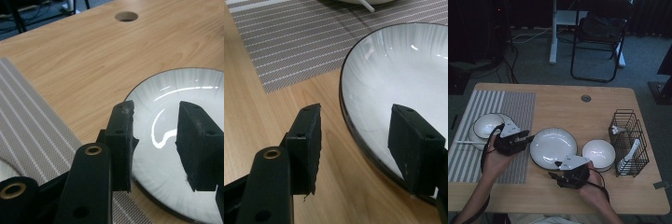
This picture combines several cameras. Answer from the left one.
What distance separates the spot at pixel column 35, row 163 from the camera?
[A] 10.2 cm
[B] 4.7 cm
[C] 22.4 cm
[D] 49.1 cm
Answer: C
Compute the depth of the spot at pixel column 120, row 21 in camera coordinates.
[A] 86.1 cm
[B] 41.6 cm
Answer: B
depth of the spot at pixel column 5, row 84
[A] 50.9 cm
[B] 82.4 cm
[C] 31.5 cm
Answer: C
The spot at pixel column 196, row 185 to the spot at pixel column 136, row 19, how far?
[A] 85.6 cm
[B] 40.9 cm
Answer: B
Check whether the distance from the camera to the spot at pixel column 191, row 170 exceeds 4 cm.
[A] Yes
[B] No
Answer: A
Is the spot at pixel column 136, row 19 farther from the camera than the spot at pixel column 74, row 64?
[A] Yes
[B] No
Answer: A
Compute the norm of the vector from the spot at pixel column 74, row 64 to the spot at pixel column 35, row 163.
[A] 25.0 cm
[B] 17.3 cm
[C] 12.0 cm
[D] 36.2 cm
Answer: B
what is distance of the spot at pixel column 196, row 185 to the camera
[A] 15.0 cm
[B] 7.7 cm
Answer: B
